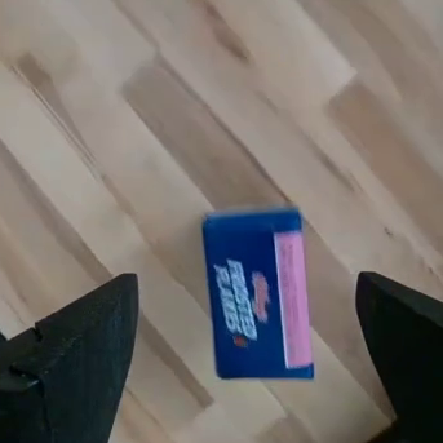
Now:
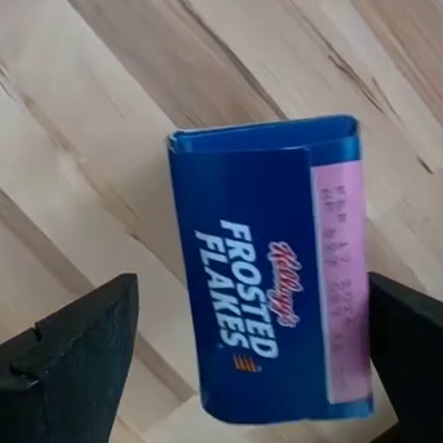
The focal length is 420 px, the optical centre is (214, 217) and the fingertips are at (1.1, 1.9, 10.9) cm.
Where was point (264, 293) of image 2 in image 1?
[249, 301]
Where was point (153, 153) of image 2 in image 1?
[191, 220]
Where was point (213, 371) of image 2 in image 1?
[222, 345]
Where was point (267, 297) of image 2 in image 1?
[251, 303]
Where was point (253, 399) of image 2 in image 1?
[244, 363]
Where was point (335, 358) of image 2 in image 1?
[289, 341]
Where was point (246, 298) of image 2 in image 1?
[240, 303]
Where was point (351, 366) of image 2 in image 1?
[298, 346]
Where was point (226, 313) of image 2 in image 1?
[229, 311]
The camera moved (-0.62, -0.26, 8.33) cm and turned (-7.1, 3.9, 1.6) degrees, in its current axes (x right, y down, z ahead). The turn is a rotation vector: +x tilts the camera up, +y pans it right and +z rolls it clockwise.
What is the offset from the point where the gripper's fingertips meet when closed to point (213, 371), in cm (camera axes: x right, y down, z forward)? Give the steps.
Same point in image 1: (222, 345)
Lens distortion: small
With the camera's turn undone = (222, 345) rotated by (7.1, -3.9, -1.6) degrees = (196, 290)
Disparity in y = 290 − 371 = -81 px
Pixels from centre = 290 − 217 = 73 px
Depth = (focal length × move down − pixels from centre × move ahead) ÷ disparity = (420 × (-0.26) − 73 × 8.33) ÷ (-81) = (-109.2 − 608.09) ÷ (-81) = -717.29 ÷ (-81) = 8.9 cm
Right of the camera = (x − centre x) × depth ÷ focal length = (213 − 214) × 8.9 ÷ 420 = 0.0 cm
Down from the camera = (y − centre y) × depth ÷ focal length = (371 − 217) × 8.9 ÷ 420 = 3.3 cm
Offset = (right, down, depth) − fingertips = (0.0, 3.3, 8.9) − (1.1, 1.9, 10.9) = (-1.1, 1.4, -2.0) cm
If I closed now, would that point be between the fingertips? yes
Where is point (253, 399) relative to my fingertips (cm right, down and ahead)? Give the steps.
Same point in image 1: (244, 363)
Lens distortion: small
With the camera's turn undone = (244, 363) rotated by (7.1, -3.9, -1.6) degrees = (218, 306)
Disparity in y = 306 − 399 = -93 px
Pixels from centre = 306 − 217 = 89 px
Depth = (focal length × move down − pixels from centre × move ahead) ÷ disparity = (420 × (-0.26) − 89 × 8.33) ÷ (-93) = (-109.2 − 741.37) ÷ (-93) = -850.57 ÷ (-93) = 9.1 cm
Right of the camera = (x − centre x) × depth ÷ focal length = (253 − 214) × 9.1 ÷ 420 = 0.8 cm
Down from the camera = (y − centre y) × depth ÷ focal length = (399 − 217) × 9.1 ÷ 420 = 3.9 cm
Offset = (right, down, depth) − fingertips = (0.8, 3.9, 9.1) − (1.1, 1.9, 10.9) = (-0.3, 2.0, -1.8) cm
If I closed now, would that point be between the fingertips? maybe
